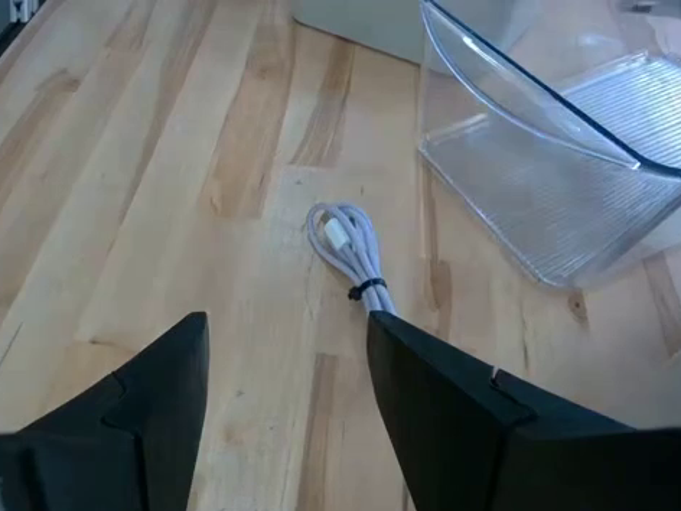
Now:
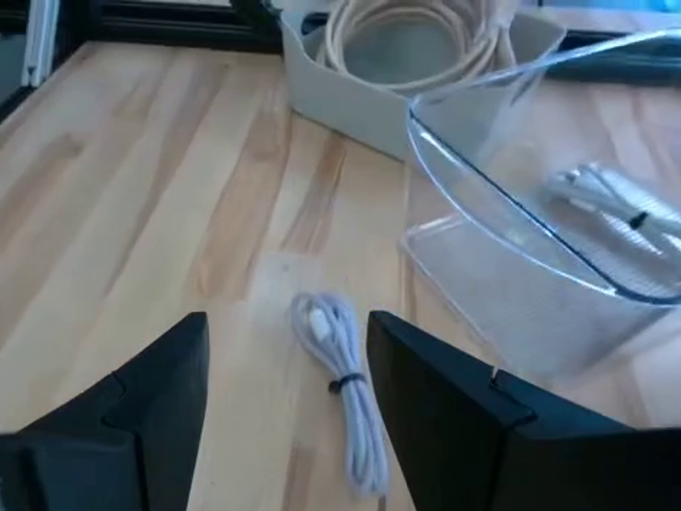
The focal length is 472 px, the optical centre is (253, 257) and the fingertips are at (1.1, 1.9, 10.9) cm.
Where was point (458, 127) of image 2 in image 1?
[476, 16]
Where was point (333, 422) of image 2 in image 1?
[355, 326]
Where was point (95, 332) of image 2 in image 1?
[112, 262]
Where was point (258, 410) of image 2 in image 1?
[280, 322]
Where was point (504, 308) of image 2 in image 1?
[528, 205]
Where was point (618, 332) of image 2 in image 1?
[650, 215]
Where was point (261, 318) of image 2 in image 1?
[277, 233]
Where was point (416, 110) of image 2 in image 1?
out of view
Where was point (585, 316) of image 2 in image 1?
[614, 204]
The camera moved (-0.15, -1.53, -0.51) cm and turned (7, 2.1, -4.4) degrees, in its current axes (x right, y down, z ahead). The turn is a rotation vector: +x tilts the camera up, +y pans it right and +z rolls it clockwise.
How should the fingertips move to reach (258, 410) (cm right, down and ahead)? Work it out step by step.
Same point in image 1: (280, 322)
Lens distortion: small
Without the rotation = (280, 322) rotated by (-7, -2.1, 4.4) degrees = (256, 383)
Parallax in y = 383 - 410 = -27 px
Pixels from centre = 383 - 257 = 126 px
Depth = (focal length * move down - pixels from centre * move ahead) / parallax = (472 * (-1.53) - 126 * (-0.51)) / (-27) = (-722.16 - (-64.26)) / (-27) = -657.9 / (-27) = 24.4 cm
Right of the camera = (x - centre x) * depth / focal length = (258 - 253) * 24.4 / 472 = 0.3 cm
Down from the camera = (y - centre y) * depth / focal length = (410 - 257) * 24.4 / 472 = 7.9 cm
Offset = (right, down, depth) - fingertips = (0.3, 7.9, 24.4) - (1.1, 1.9, 10.9) = (-0.8, 6.0, 13.5) cm
Between the fingers? no
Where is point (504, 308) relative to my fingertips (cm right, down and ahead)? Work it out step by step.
Same point in image 1: (528, 205)
Lens distortion: small
Without the rotation = (528, 205) rotated by (-7, -2.1, 4.4) degrees = (505, 283)
Parallax in y = 283 - 308 = -25 px
Pixels from centre = 283 - 257 = 26 px
Depth = (focal length * move down - pixels from centre * move ahead) / parallax = (472 * (-1.53) - 26 * (-0.51)) / (-25) = (-722.16 - (-13.26)) / (-25) = -708.9 / (-25) = 28.4 cm
Right of the camera = (x - centre x) * depth / focal length = (504 - 253) * 28.4 / 472 = 15.1 cm
Down from the camera = (y - centre y) * depth / focal length = (308 - 257) * 28.4 / 472 = 3.1 cm
Offset = (right, down, depth) - fingertips = (15.1, 3.1, 28.4) - (1.1, 1.9, 10.9) = (14.0, 1.2, 17.5) cm
Between the fingers? no
